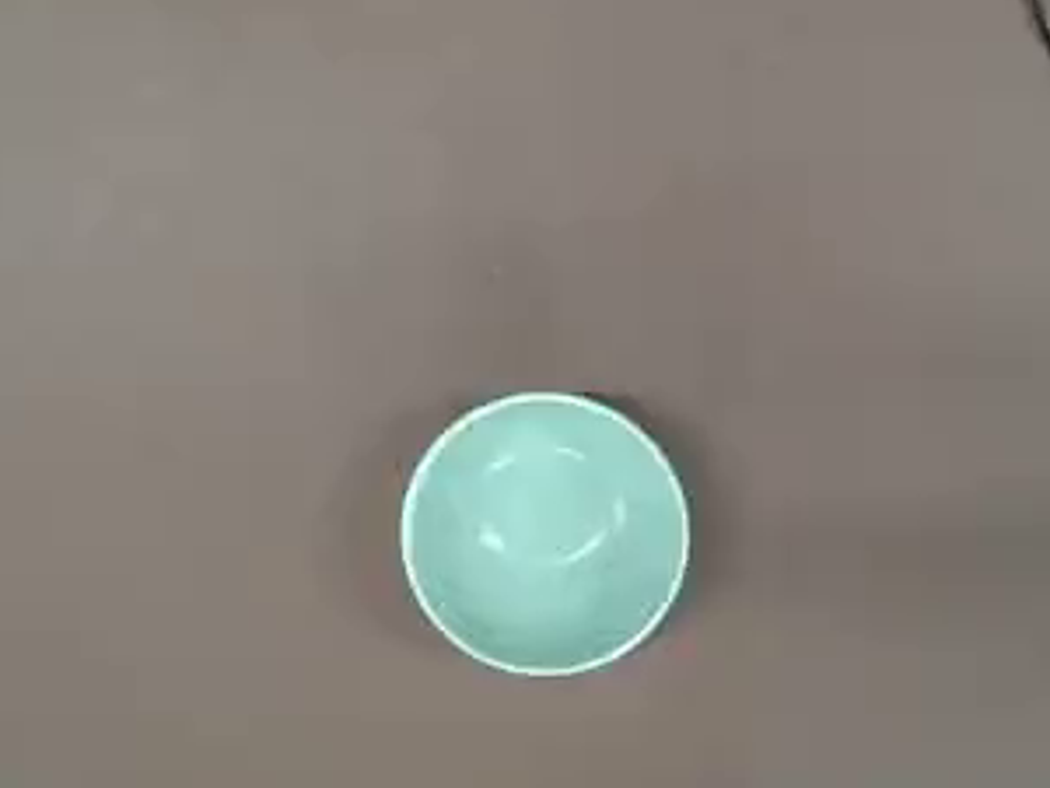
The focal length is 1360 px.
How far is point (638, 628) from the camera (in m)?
0.578
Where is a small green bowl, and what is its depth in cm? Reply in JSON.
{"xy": [547, 520], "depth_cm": 61.2}
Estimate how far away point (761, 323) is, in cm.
61.1
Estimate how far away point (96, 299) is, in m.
0.623
